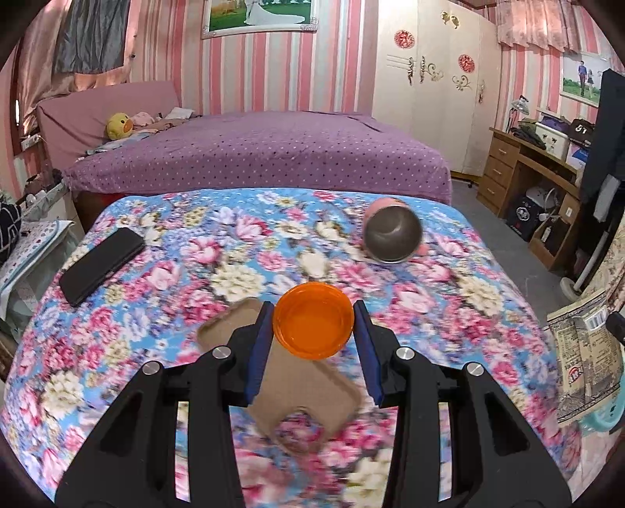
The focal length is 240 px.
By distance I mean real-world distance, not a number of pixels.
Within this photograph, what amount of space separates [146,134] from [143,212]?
158.7cm

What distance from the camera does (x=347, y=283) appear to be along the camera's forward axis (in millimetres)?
269

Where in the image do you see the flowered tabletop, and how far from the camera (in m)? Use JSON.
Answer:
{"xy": [195, 273], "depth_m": 0.266}

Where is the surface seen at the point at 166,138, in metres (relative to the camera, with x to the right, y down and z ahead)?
(-0.829, -0.623, 1.086)

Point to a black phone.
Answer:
(102, 266)

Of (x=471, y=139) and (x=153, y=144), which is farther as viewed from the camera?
(x=471, y=139)

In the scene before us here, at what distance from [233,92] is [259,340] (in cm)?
301.8

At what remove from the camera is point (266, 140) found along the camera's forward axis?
93.4 centimetres

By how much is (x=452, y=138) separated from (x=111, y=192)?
2952 millimetres

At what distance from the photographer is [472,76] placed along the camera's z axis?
165.9 cm

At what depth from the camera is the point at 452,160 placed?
2.247 meters

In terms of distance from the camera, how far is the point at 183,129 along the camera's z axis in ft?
4.412

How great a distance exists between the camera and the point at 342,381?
0.171 m

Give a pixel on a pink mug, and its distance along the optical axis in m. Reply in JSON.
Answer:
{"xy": [392, 231], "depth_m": 0.311}

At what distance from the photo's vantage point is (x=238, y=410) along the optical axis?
0.148 metres

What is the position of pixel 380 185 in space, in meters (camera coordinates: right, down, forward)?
(0.286, -0.265, 0.962)

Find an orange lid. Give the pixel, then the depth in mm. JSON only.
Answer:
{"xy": [313, 321], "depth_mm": 114}

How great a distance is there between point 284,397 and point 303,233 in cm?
22.1

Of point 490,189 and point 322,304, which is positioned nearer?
point 322,304

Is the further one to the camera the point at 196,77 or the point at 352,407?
the point at 196,77

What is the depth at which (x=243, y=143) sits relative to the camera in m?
0.910

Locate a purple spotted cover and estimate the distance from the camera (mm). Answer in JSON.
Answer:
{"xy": [254, 156], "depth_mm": 883}
